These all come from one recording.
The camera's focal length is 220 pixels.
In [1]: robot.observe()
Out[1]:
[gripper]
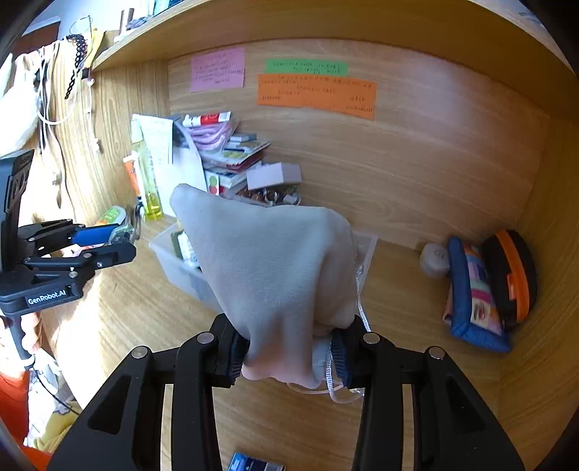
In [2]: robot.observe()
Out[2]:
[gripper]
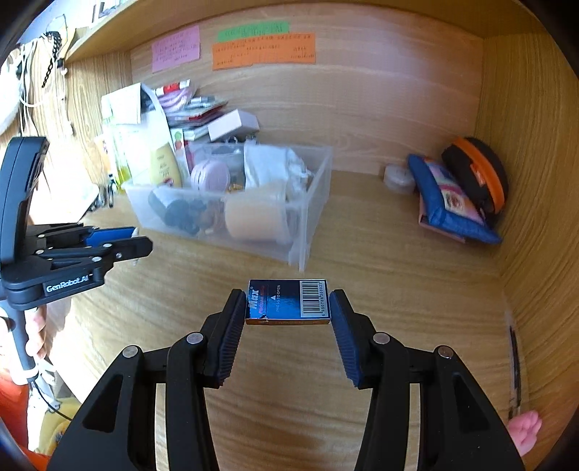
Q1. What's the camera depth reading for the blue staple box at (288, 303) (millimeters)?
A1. 118 mm

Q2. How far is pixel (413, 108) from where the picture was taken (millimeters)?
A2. 299 mm

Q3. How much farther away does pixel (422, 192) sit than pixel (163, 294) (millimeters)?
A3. 74 mm

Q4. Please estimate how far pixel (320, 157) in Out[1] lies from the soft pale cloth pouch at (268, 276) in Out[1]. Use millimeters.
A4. 344 mm

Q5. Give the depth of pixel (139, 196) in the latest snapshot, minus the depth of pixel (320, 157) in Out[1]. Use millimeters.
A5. -132 mm

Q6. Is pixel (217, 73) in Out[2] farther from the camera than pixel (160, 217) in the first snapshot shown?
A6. no

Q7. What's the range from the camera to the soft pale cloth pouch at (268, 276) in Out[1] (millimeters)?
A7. 72 mm

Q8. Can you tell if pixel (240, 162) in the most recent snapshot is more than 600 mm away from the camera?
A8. no

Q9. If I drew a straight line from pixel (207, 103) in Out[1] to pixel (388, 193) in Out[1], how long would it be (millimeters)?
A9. 407 mm

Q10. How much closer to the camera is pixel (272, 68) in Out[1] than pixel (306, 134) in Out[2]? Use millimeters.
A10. 93 mm

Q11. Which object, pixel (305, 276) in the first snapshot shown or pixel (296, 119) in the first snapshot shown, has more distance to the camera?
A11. pixel (296, 119) in the first snapshot shown

